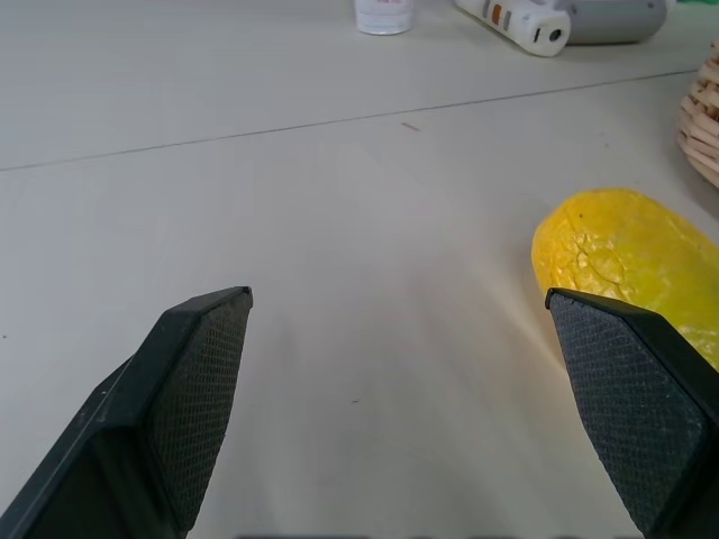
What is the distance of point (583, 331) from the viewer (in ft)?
0.289

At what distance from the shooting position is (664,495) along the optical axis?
6.4cm

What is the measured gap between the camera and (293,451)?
115mm

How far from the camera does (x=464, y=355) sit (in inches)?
5.58

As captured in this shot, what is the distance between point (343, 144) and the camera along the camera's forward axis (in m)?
0.227

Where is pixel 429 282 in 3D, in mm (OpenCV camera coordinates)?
(26, 4, 164)

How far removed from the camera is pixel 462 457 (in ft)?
0.392

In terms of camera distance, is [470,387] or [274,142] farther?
[274,142]

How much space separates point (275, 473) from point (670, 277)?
0.117 metres

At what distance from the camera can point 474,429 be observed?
12.6 cm

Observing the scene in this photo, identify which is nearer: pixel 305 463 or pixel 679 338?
pixel 679 338

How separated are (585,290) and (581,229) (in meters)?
0.020

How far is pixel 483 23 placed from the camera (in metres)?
0.349

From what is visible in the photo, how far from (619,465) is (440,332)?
0.075 meters

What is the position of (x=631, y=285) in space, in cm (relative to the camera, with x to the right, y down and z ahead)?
(7.6, 0.4, 12.2)

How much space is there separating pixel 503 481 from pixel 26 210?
0.685 feet

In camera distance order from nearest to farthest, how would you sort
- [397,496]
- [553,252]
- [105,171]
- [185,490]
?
[185,490] < [397,496] < [553,252] < [105,171]

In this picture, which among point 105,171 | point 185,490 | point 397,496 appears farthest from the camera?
point 105,171

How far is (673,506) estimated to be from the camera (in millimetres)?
62

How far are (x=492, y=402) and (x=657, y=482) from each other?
0.067m

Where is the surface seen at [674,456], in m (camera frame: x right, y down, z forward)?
(0.045, 0.026, 0.062)

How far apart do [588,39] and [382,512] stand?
1.130ft
